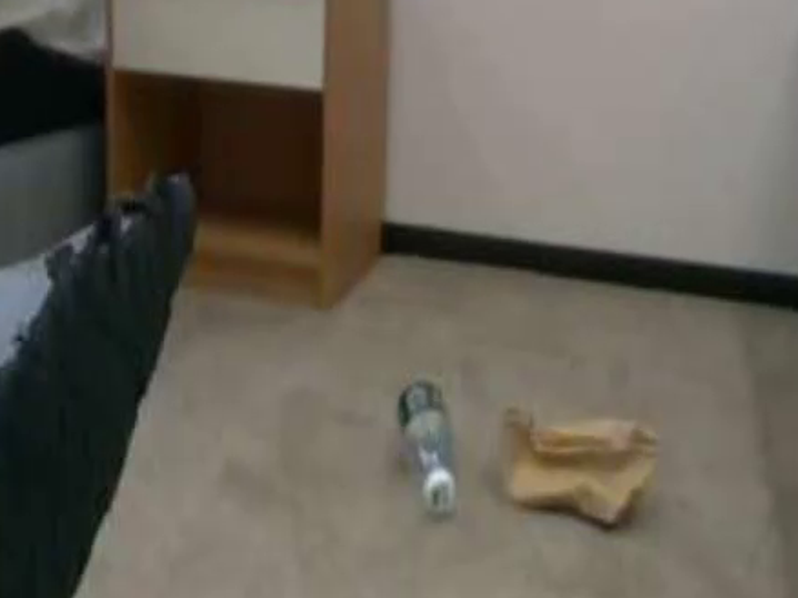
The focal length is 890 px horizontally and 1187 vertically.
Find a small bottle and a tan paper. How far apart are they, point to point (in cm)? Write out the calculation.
Small bottle: pixel (427, 431), depth ≈ 100.6 cm
Tan paper: pixel (591, 467), depth ≈ 98.7 cm
Offset across the image ≈ 18.6 cm
Depth offset = 100.6 - 98.7 = 1.9 cm
Total distance = √(offset across the image² + depth offset²) = √(18.6² + 1.9²) = 18.7 cm
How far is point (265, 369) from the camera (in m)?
1.245
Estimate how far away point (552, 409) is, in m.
1.203
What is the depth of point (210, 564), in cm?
85.0
